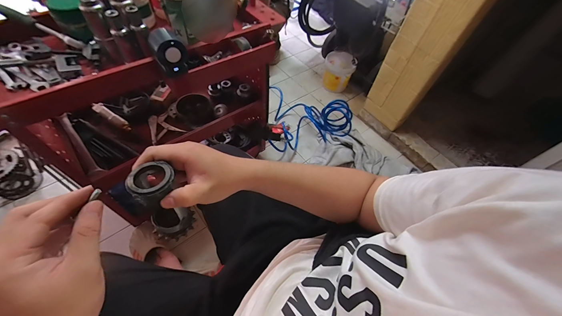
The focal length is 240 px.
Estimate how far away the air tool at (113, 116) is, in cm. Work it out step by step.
Opposite edges: (92, 103), (130, 130)
True span across the line of sight ~ 16.6 cm
Apparent span = sqrt((130 - 92)**2 + (130 - 103)**2) = 47 px
Distance = focal length * true span / apparent span = 240 * 16.6 / 47 = 84.8 cm
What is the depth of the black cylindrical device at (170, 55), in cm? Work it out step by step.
Opposite edges: (159, 27), (181, 74)
True span across the line of sight ~ 11.2 cm
Apparent span = sqrt((181 - 159)**2 + (74 - 27)**2) = 52 px
Distance = focal length * true span / apparent span = 240 * 11.2 / 52 = 51.7 cm
